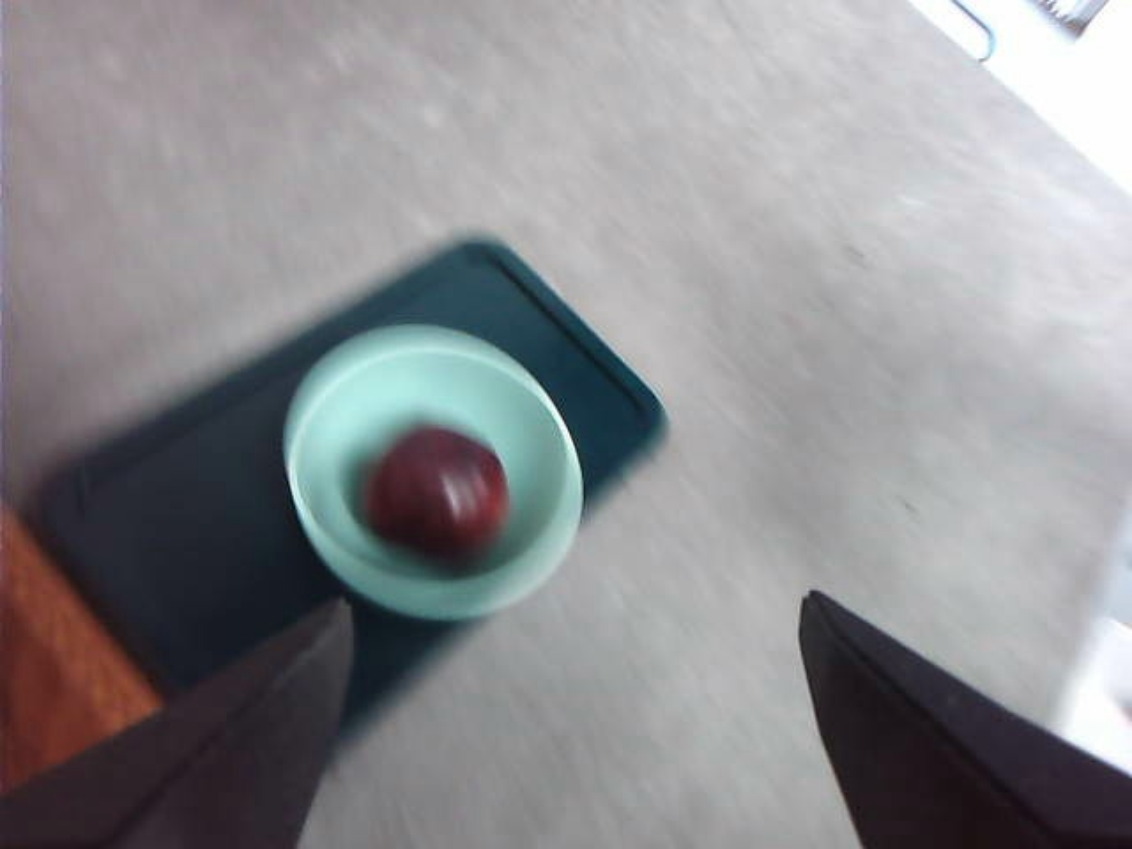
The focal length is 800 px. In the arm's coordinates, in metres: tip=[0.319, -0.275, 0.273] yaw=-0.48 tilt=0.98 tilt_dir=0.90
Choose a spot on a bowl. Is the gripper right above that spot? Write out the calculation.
Bowl: pixel (365, 398)
Spot straight below the gripper: (418, 835)
Error right in the image ≈ -0.049 m
Error up in the image ≈ 0.170 m
Image right, in the arm's axes = (cos(yaw), sin(yaw)) = (cos(-0.48), sin(-0.48)) = (0.887, -0.462)
Image up, in the arm's axes = (-sin(yaw), cos(yaw)) = (0.462, 0.887)
Move = error right · image right + error up · image up = -0.049 · (0.887, -0.462) + 0.170 · (0.462, 0.887) = (0.035, 0.173) m
Goal = tip + move = (0.319, -0.275) + (0.035, 0.173) = (0.354, -0.102) m
Length of the move = √(0.035² + 0.173²) = 0.177 m
Lined up (within 0.02 m)? 0.177 ≥ 0.02, so no
